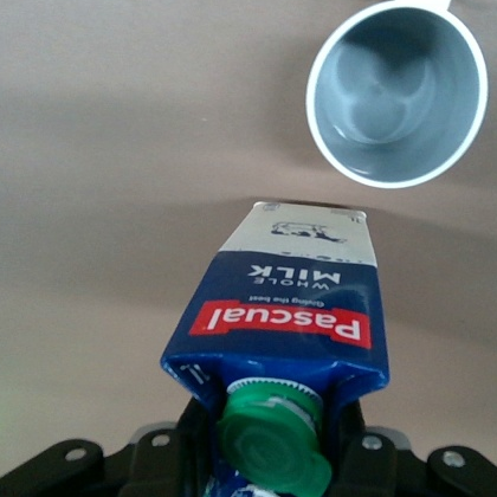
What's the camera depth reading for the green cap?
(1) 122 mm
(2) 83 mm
1
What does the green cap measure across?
28 mm
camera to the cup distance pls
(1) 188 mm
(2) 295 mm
2
